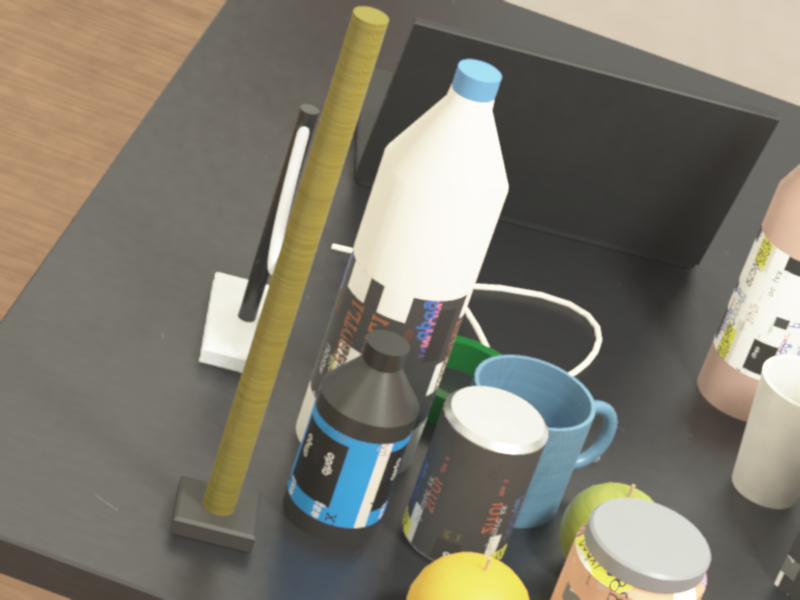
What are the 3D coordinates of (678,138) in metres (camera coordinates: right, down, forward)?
(0.229, -0.133, 2.128)

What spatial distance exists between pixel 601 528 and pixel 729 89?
1019 mm

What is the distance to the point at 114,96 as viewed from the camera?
4.108 meters

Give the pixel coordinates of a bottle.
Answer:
[422, 240]

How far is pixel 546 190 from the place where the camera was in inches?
86.20

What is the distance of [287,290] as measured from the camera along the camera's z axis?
1.643m

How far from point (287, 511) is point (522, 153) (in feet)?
1.629

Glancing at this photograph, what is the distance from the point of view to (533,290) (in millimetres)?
2141

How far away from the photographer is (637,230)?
2217 millimetres

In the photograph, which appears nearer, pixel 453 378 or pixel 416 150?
pixel 416 150

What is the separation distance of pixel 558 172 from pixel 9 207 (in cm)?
171.5

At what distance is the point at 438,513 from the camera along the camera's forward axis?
176.3 cm

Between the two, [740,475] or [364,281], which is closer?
[364,281]

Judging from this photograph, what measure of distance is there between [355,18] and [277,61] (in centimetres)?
81.6

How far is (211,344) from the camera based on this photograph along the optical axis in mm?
1907

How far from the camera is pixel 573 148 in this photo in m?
2.148

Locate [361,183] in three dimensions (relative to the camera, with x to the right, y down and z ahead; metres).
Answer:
(-0.033, -0.099, 2.204)

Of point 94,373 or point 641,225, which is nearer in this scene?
point 94,373
